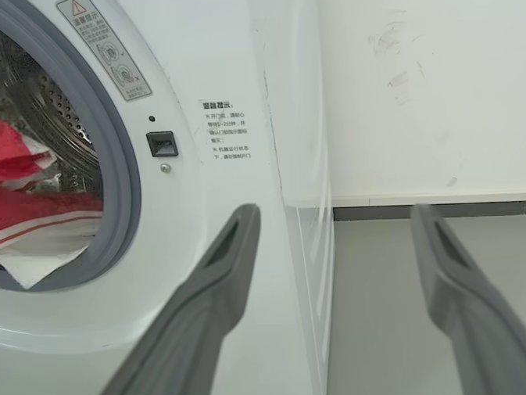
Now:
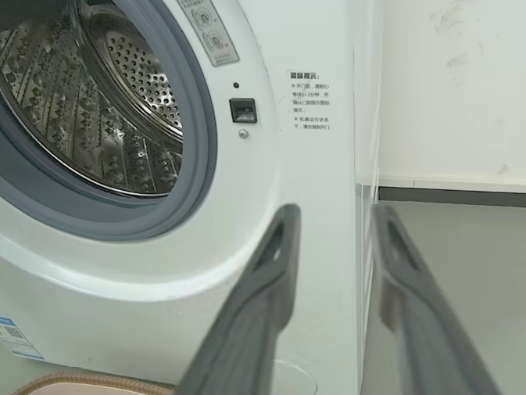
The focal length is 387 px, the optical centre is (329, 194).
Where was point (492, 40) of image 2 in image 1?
[428, 58]
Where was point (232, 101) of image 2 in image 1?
[150, 135]
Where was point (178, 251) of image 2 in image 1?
[112, 295]
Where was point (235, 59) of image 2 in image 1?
[148, 92]
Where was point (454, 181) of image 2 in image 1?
[407, 197]
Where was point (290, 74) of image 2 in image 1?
[203, 105]
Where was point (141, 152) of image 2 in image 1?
[80, 192]
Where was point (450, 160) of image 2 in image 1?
[401, 177]
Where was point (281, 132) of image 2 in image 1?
[202, 164]
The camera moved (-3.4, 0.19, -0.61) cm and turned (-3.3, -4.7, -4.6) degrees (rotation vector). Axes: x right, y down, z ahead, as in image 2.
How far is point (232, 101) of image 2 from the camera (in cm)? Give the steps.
In image 1: (150, 135)
Lens distortion: small
Without the rotation = (150, 135) rotated by (3.3, 4.7, 4.6) degrees = (191, 102)
Parallax in x = 191 - 232 = -41 px
Pixels from centre = 191 - 329 = -138 px
Depth = (focal length * move right - pixels from centre * move ahead) / parallax = (387 * (-3.4) - (-138) * (-0.61)) / (-41) = (-1315.8 - 84.18) / (-41) = -1399.98 / (-41) = 34.1 cm
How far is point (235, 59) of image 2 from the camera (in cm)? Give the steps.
In image 1: (148, 92)
Lens distortion: small
Without the rotation = (148, 92) rotated by (3.3, 4.7, 4.6) degrees = (192, 59)
Parallax in x = 192 - 235 = -43 px
Pixels from centre = 192 - 329 = -137 px
Depth = (focal length * move right - pixels from centre * move ahead) / parallax = (387 * (-3.4) - (-137) * (-0.61)) / (-43) = (-1315.8 - 83.57) / (-43) = -1399.37 / (-43) = 32.5 cm
